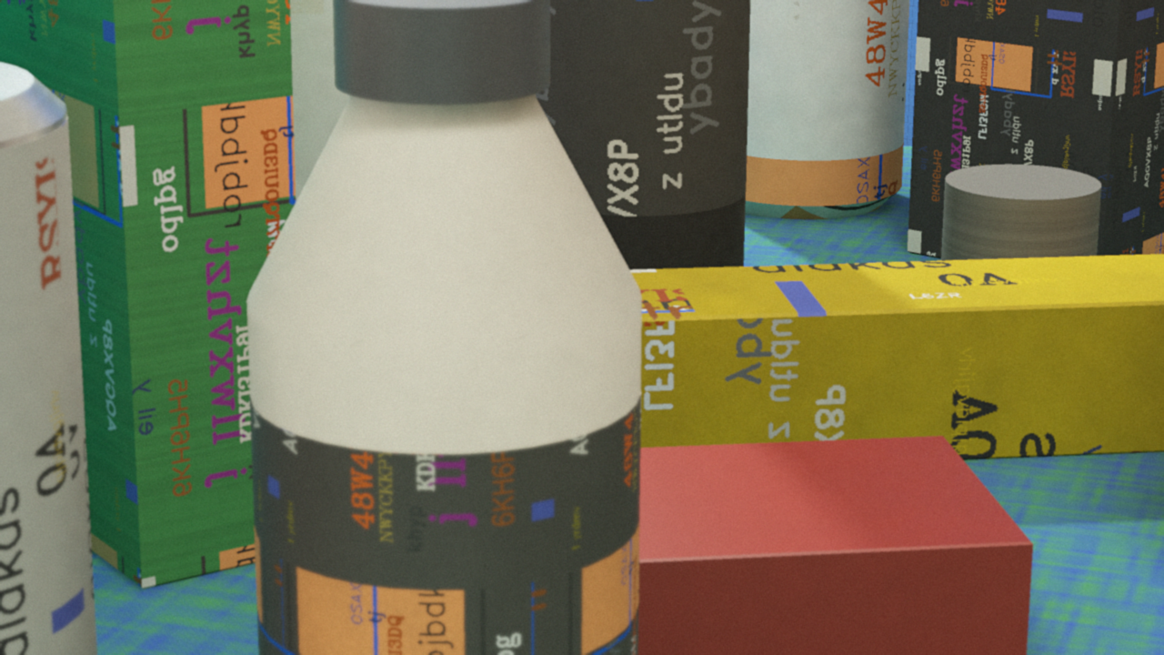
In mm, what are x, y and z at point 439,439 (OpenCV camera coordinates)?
(-19, 15, 333)

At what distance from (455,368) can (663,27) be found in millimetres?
316

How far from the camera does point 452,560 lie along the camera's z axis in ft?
1.109

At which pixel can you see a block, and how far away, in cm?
[827, 551], 44.5 cm

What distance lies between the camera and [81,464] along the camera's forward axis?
0.338m

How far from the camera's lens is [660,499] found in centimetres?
47.0

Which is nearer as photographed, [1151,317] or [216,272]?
[216,272]

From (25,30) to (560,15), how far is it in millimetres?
169

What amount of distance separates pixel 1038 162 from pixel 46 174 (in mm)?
460

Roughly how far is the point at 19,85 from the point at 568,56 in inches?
12.80

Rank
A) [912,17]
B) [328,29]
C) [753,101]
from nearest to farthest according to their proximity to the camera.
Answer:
[328,29] → [753,101] → [912,17]

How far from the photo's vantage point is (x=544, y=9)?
0.340m

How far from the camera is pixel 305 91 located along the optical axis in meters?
0.570

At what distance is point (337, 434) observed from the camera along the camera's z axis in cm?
33.6

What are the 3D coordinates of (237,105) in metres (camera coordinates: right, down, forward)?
(-0.068, -0.044, 0.493)

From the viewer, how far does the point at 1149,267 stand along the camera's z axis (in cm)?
60.9

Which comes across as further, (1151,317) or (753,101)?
(753,101)

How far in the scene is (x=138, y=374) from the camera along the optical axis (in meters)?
0.495
